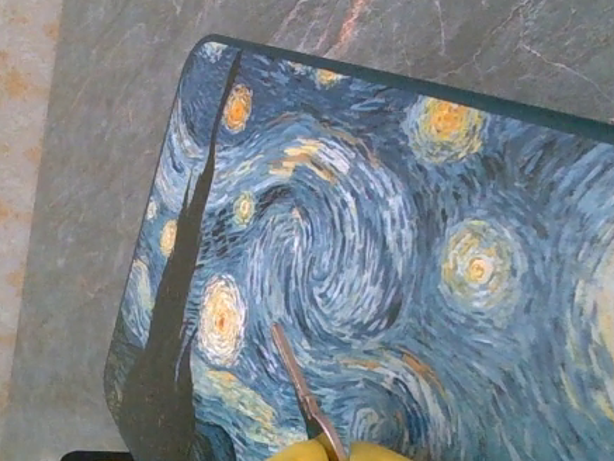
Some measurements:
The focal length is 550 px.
<question>Work out whether the surface at <488, 99> or the surface at <311, 170> is the more distant one.</question>
<answer>the surface at <311, 170></answer>
<question>Work out whether the key seen at <302, 394> or the surface at <582, 18> is the more distant one.</question>
<answer>the surface at <582, 18></answer>
<question>Work out whether the surface at <6, 304> or the surface at <377, 115> is the more distant one.</question>
<answer>the surface at <6, 304></answer>
<question>Give me the depth of the surface at <399, 323>. Give it in mm.</question>
<answer>95 mm</answer>
<question>Depth reading at the surface at <378, 412>, in mm?</question>
<answer>96 mm</answer>
<question>what is distance between the surface at <399, 323> and the key seen at <302, 394>
Give it in mm.</question>
<answer>30 mm</answer>
<question>How far do you reckon the surface at <6, 304> is from the surface at <377, 115>, in mm?</question>
<answer>649 mm</answer>
